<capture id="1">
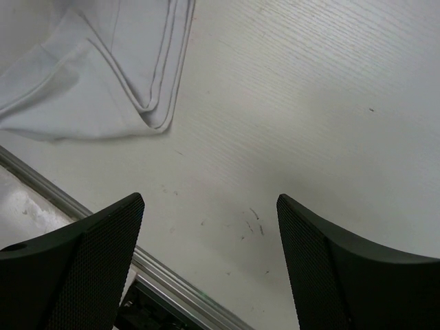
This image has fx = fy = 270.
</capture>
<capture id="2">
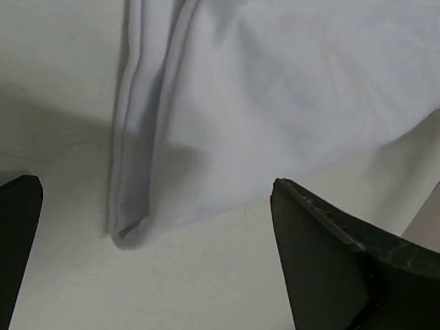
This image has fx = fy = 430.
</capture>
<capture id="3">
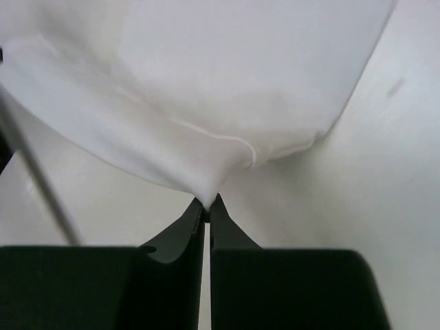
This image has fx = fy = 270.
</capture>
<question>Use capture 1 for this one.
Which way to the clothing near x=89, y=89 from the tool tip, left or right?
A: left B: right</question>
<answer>A</answer>
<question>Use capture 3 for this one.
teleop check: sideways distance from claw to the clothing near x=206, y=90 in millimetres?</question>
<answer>12 mm to the left</answer>
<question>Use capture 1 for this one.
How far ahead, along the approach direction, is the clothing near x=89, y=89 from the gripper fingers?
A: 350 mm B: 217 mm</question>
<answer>B</answer>
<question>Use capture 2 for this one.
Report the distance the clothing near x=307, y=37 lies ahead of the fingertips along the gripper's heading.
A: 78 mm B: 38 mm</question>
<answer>A</answer>
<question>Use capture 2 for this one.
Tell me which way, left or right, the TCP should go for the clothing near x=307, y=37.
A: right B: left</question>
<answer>A</answer>
